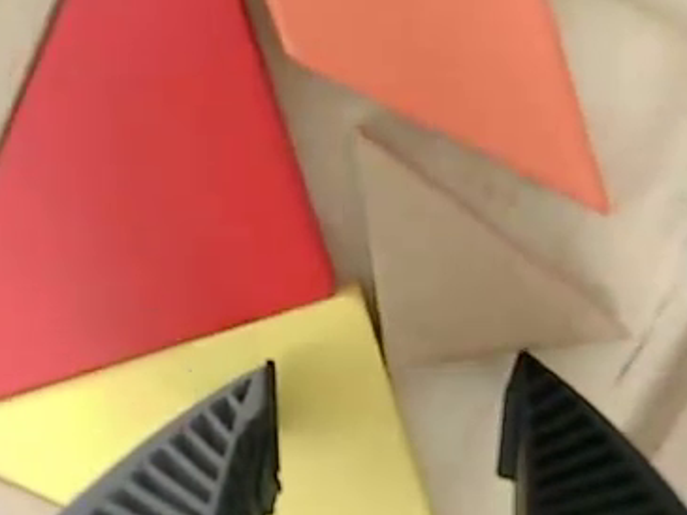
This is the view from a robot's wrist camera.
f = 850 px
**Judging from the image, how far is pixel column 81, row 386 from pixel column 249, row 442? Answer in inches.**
Looks like 1.3in.

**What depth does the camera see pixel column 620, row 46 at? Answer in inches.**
About 4.6in from the camera.

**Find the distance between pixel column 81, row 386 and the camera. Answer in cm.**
12.6cm from the camera.

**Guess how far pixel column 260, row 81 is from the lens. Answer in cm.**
It's about 11.5cm away.

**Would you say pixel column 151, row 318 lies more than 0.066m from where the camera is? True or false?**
True.

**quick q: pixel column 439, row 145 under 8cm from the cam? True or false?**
False.

